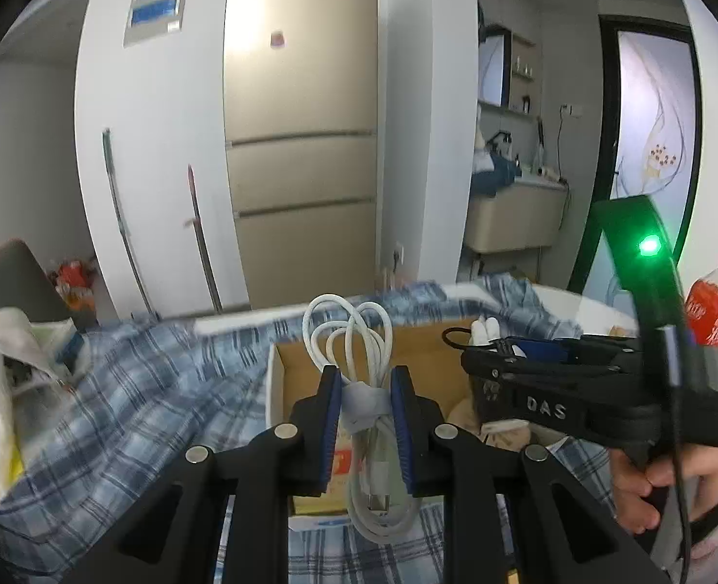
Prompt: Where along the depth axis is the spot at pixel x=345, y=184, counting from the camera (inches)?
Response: 39.8 inches.

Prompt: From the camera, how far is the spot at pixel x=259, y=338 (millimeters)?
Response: 359 millimeters.

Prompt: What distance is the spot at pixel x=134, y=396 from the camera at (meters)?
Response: 0.234 meters.

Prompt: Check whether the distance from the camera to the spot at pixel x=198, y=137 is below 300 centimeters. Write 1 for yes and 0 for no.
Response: 1

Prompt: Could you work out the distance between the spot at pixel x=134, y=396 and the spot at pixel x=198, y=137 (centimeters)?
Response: 135.5 centimeters.

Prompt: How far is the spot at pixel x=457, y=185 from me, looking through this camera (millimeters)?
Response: 1235 millimeters.

